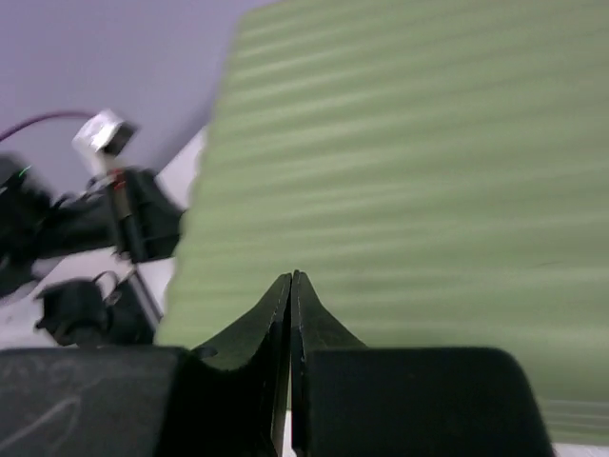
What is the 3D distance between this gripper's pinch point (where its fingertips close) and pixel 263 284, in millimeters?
108

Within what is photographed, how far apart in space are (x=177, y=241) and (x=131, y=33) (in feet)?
1.43

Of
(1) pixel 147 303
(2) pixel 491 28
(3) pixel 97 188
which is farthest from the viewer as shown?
(1) pixel 147 303

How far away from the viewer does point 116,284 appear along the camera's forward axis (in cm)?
66.2

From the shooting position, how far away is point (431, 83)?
26.2 centimetres

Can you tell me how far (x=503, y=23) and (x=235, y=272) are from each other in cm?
25.5

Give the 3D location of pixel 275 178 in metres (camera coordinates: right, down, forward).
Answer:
(-0.023, -0.040, 0.284)

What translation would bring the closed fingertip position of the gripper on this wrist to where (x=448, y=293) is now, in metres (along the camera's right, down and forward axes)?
(0.083, 0.015, 0.056)

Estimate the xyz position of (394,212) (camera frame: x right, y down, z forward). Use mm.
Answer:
(55, -12, 237)

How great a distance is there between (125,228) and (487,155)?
13.50 inches

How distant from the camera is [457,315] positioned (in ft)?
0.66

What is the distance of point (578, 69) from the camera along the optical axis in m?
0.23

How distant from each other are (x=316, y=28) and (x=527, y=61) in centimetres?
17.7

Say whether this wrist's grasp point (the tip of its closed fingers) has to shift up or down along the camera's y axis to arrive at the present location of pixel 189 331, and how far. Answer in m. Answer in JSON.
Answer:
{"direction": "down", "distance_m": 0.051}

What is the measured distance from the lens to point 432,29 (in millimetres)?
280

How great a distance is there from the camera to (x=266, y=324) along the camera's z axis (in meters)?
0.09

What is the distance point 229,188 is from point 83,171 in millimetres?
559

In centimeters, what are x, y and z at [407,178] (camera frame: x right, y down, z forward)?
(6.5, -3.4, 24.2)

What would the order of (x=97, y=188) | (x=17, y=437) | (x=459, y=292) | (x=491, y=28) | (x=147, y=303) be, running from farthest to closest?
(x=147, y=303) → (x=97, y=188) → (x=491, y=28) → (x=459, y=292) → (x=17, y=437)

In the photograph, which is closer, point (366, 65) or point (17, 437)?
point (17, 437)

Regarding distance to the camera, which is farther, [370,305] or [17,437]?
[370,305]

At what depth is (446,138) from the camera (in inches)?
9.52

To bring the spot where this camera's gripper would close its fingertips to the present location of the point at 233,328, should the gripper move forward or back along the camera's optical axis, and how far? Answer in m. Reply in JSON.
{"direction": "back", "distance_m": 0.059}

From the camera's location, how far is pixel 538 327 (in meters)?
0.18

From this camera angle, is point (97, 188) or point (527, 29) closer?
point (527, 29)

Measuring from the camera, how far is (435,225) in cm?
22.3

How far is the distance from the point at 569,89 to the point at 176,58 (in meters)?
0.66
